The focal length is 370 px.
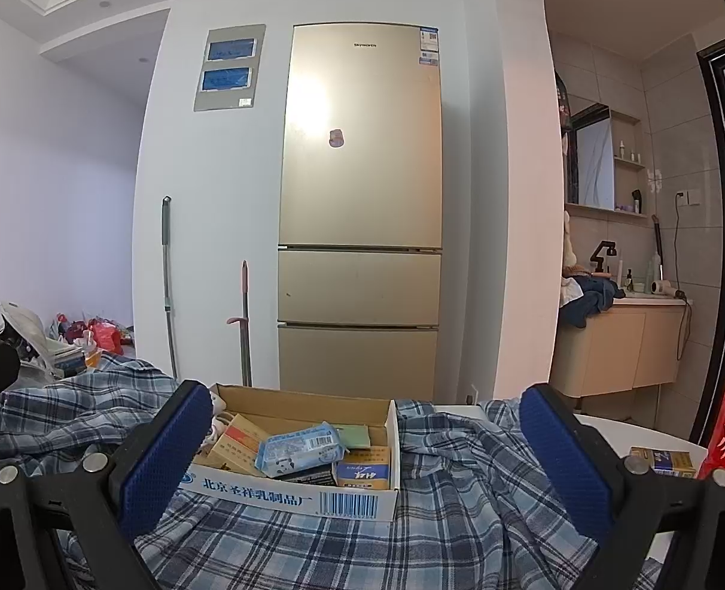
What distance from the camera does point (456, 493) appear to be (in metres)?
0.308

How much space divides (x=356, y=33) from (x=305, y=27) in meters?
0.186

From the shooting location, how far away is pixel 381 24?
1.038 metres

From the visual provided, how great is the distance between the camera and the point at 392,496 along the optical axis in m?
0.271

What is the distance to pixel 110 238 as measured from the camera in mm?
2847

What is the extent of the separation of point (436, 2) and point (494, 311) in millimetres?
1647

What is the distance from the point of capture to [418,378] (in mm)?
1182

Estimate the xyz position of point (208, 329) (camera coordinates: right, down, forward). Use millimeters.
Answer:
(-753, 172, 1688)

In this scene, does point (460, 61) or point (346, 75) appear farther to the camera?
point (460, 61)

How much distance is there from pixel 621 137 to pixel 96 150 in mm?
3988

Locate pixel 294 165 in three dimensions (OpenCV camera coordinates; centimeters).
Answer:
(-21.7, -41.1, 110.6)

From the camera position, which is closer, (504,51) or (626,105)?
(504,51)

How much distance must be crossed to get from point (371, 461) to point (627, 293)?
1.731 metres

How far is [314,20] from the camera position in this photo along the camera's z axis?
4.931ft

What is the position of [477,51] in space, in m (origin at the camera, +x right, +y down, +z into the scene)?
(0.539, -1.125, 1.375)

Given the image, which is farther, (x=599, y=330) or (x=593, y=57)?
(x=593, y=57)

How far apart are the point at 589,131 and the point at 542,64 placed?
74.1 centimetres

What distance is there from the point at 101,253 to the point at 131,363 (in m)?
3.079

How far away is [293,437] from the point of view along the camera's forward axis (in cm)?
31.4

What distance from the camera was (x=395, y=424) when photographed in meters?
0.383

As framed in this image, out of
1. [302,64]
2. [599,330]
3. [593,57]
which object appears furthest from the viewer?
[593,57]

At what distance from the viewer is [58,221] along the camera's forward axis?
7.156ft

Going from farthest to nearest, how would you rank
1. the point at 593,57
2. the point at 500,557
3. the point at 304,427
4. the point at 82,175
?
the point at 82,175 → the point at 593,57 → the point at 304,427 → the point at 500,557
